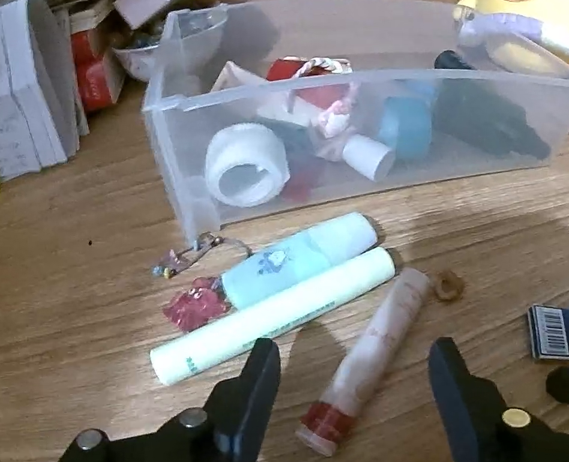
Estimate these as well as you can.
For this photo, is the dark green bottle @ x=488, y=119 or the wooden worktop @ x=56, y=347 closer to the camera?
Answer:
Closer: the wooden worktop
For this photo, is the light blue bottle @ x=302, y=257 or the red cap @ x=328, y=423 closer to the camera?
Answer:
Closer: the red cap
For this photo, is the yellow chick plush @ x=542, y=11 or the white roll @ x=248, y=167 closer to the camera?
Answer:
Closer: the white roll
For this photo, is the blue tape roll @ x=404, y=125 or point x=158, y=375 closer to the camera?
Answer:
Closer: point x=158, y=375
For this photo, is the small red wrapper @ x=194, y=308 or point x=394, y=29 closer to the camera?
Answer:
Closer: the small red wrapper @ x=194, y=308
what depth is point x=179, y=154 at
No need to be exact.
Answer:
About 15 centimetres.
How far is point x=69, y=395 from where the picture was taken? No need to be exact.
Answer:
13 centimetres.
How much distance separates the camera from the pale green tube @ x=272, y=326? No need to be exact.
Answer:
Depth: 14 centimetres.
